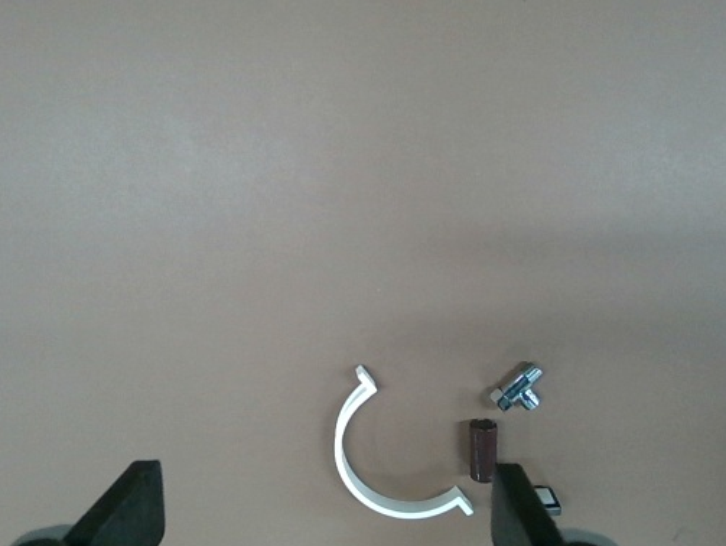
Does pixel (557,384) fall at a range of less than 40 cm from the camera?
No
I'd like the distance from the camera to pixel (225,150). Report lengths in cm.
56.3
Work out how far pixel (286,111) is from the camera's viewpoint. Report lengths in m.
0.559
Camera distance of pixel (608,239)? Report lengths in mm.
579
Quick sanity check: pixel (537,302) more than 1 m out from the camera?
No
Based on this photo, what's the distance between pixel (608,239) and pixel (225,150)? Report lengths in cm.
40.2
